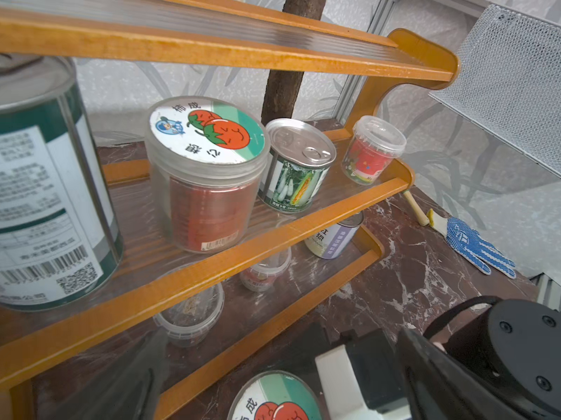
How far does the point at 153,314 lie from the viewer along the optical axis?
15.7 cm

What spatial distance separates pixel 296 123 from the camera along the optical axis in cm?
25.5

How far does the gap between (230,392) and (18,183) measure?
27.2cm

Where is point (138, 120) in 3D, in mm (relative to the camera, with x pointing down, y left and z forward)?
(-179, 303, 501)

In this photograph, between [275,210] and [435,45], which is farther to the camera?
[435,45]

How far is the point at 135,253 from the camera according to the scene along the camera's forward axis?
0.590 ft

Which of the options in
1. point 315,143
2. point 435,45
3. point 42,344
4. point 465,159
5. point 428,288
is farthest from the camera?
point 465,159

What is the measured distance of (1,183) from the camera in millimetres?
86

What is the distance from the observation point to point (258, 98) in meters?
0.656

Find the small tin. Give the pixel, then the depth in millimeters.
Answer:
(332, 237), 372 millimeters

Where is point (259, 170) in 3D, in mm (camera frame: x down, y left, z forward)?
(-25, 14, 162)

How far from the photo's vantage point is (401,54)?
304 millimetres

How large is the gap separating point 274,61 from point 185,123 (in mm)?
69

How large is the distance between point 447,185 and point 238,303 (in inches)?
27.51

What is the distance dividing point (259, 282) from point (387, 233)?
1.127 ft

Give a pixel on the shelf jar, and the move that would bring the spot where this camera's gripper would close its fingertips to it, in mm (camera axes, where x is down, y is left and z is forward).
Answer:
[208, 174], offset (-70, 43, 44)

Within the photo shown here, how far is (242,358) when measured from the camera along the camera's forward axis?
27.1 centimetres

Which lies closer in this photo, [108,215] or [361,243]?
[108,215]

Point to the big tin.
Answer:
[24, 204]

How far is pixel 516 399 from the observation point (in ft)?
0.428
